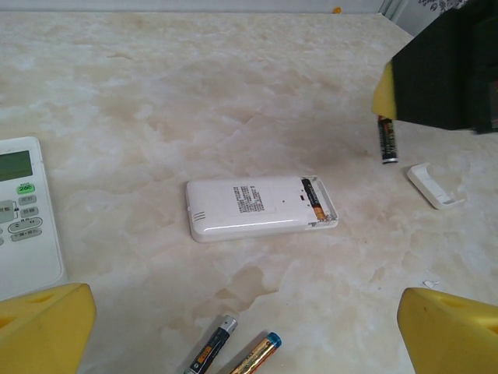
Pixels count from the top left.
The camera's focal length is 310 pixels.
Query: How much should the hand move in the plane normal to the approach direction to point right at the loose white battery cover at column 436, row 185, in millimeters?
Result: 212 to the right and 72 down
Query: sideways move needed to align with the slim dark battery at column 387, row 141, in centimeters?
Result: 8.9 to the right
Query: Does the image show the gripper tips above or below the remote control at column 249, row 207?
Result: below
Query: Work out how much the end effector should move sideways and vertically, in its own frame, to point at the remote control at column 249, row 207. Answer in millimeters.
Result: 2 to the right and 48 down
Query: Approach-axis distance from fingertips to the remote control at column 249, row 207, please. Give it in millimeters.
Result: 144
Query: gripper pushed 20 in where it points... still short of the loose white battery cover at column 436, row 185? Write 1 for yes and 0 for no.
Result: 0
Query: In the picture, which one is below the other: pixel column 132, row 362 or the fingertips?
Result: pixel column 132, row 362
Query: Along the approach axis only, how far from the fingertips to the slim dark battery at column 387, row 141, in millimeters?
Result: 117
